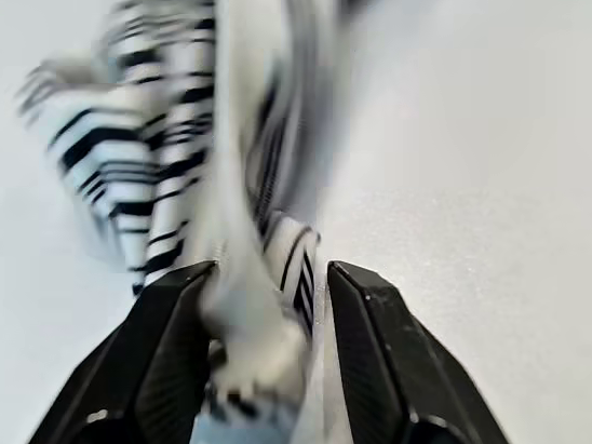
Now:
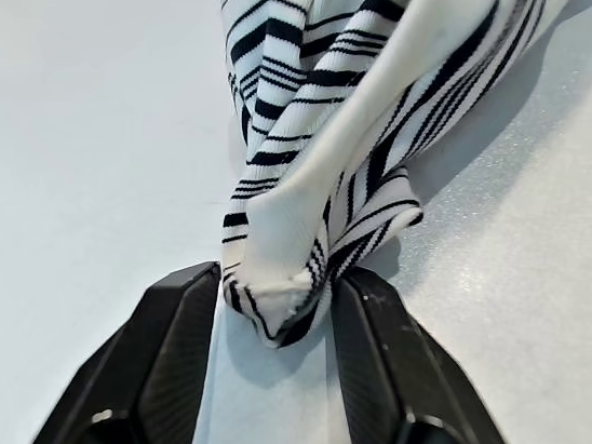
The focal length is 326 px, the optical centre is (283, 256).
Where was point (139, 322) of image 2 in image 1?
on the gripper
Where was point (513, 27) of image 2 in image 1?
[302, 84]
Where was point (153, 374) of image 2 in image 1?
on the gripper
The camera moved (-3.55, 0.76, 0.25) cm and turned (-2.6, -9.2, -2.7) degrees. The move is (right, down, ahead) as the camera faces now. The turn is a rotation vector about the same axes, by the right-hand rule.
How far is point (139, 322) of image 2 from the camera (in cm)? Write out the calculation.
Same point in image 1: it moves with the camera, so can't triangulate
Estimated depth ≈ 6.6 cm
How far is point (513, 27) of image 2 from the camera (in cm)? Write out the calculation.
Same point in image 1: (302, 84)
Lens distortion: small
Without the rotation = (302, 84) rotated by (2.6, 9.2, 2.7) degrees = (366, 62)
Disparity in x = 366 − 513 = -147 px
Pixels from centre = 366 − 283 = 83 px
Depth = (focal length × move right − pixels from centre × move ahead) / disparity = (326 × (-3.55) − 83 × 0.25) / (-147) = (-1157.3 − 20.75) / (-147) = -1178.05 / (-147) = 8.0 cm
